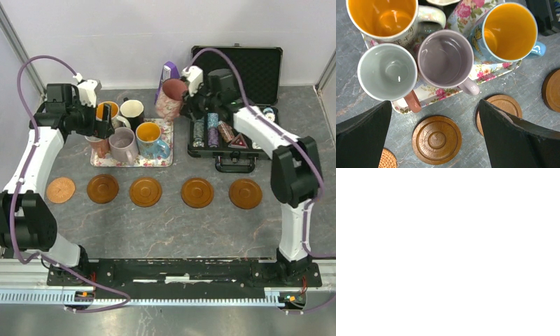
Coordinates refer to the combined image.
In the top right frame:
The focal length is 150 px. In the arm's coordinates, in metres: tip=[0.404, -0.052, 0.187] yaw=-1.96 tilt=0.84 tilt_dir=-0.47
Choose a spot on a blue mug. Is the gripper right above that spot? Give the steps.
Blue mug: at (509, 31)
Going straight down, the gripper lands at: (427, 89)
Gap right in the image: about 0.146 m
Gap up in the image: about 0.106 m
Image right, in the arm's axes = (cos(yaw), sin(yaw)) = (cos(-1.96), sin(-1.96)) = (-0.379, -0.925)
Image up, in the arm's axes = (-sin(yaw), cos(yaw)) = (0.925, -0.379)
Move = gap right * image right + gap up * image up = 0.146 * (-0.379, -0.925) + 0.106 * (0.925, -0.379) = (0.043, -0.175) m
New position = tip + move = (0.404, -0.052) + (0.043, -0.175) = (0.447, -0.227) m
Length of the move = sqrt(0.043^2 + (-0.175)^2) = 0.180 m
Lined up (within 0.02 m)? 0.180 >= 0.02, so no
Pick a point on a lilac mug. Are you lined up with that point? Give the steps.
Lilac mug: at (444, 57)
Going straight down, the gripper lands at: (427, 89)
Gap right in the image: about 0.035 m
Gap up in the image: about 0.065 m
Image right, in the arm's axes = (cos(yaw), sin(yaw)) = (cos(-1.96), sin(-1.96)) = (-0.379, -0.925)
Image up, in the arm's axes = (-sin(yaw), cos(yaw)) = (0.925, -0.379)
Move = gap right * image right + gap up * image up = 0.035 * (-0.379, -0.925) + 0.065 * (0.925, -0.379) = (0.047, -0.057) m
New position = tip + move = (0.404, -0.052) + (0.047, -0.057) = (0.451, -0.109) m
Length of the move = sqrt(0.047^2 + (-0.057)^2) = 0.074 m
Lined up (within 0.02 m)? 0.074 >= 0.02, so no
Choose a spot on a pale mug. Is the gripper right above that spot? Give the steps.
Pale mug: at (387, 71)
Going straight down, the gripper lands at: (427, 89)
Gap right in the image: about -0.080 m
Gap up in the image: about 0.036 m
Image right, in the arm's axes = (cos(yaw), sin(yaw)) = (cos(-1.96), sin(-1.96)) = (-0.379, -0.925)
Image up, in the arm's axes = (-sin(yaw), cos(yaw)) = (0.925, -0.379)
Move = gap right * image right + gap up * image up = -0.080 * (-0.379, -0.925) + 0.036 * (0.925, -0.379) = (0.064, 0.060) m
New position = tip + move = (0.404, -0.052) + (0.064, 0.060) = (0.468, 0.008) m
Length of the move = sqrt(0.064^2 + 0.060^2) = 0.088 m
Lined up (within 0.02 m)? 0.088 >= 0.02, so no
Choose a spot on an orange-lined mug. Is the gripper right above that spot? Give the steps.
Orange-lined mug: at (381, 15)
Going straight down, the gripper lands at: (427, 89)
Gap right in the image: about -0.087 m
Gap up in the image: about 0.143 m
Image right, in the arm's axes = (cos(yaw), sin(yaw)) = (cos(-1.96), sin(-1.96)) = (-0.379, -0.925)
Image up, in the arm's axes = (-sin(yaw), cos(yaw)) = (0.925, -0.379)
Move = gap right * image right + gap up * image up = -0.087 * (-0.379, -0.925) + 0.143 * (0.925, -0.379) = (0.165, 0.026) m
New position = tip + move = (0.404, -0.052) + (0.165, 0.026) = (0.569, -0.026) m
Length of the move = sqrt(0.165^2 + 0.026^2) = 0.167 m
Lined up (within 0.02 m)? 0.167 >= 0.02, so no
